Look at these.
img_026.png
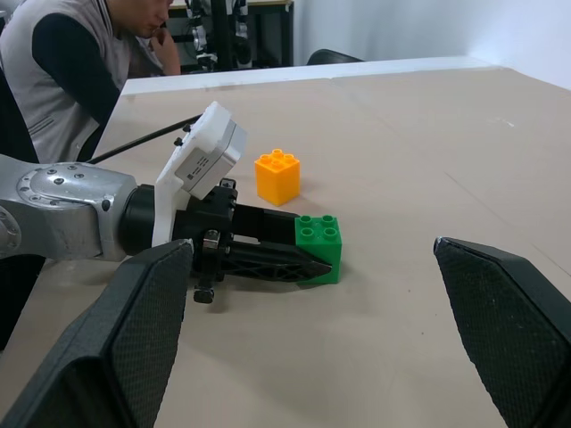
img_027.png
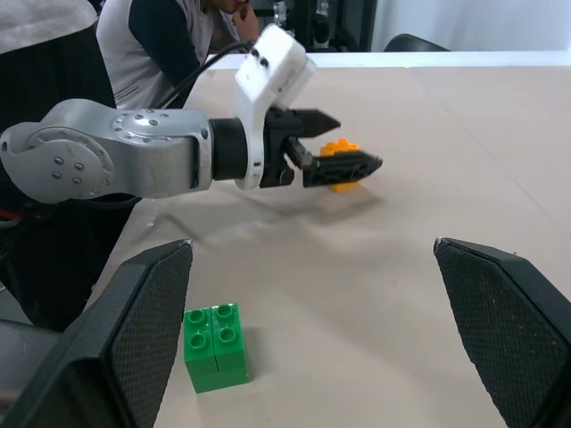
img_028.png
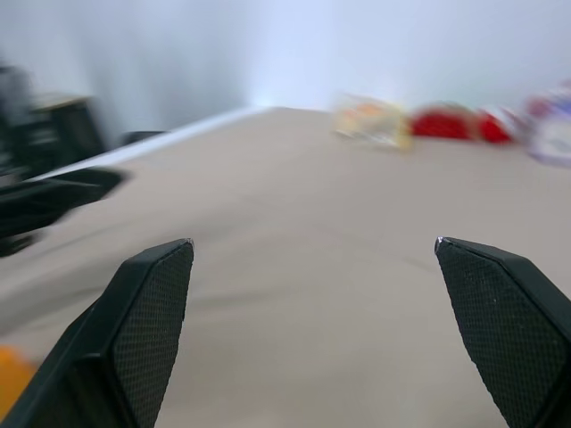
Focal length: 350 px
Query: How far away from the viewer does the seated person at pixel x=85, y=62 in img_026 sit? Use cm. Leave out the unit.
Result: 80.8
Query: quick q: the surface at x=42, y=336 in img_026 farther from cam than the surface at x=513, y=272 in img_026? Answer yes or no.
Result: yes
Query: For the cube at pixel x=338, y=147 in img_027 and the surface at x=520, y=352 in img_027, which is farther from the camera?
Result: cube at pixel x=338, y=147 in img_027
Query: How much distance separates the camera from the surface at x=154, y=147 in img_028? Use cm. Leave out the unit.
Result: 83.1
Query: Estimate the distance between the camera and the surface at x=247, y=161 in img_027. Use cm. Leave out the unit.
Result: 25.8
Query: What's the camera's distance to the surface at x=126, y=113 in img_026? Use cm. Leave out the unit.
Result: 58.3
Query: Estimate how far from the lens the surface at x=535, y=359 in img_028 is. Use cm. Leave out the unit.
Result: 6.3
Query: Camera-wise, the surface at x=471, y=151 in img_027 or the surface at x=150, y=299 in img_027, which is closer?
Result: surface at x=150, y=299 in img_027
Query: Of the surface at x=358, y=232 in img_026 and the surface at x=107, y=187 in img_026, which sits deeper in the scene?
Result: surface at x=358, y=232 in img_026
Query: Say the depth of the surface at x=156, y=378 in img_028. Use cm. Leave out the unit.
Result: 7.2
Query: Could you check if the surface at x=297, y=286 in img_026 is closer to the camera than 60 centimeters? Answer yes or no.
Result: yes
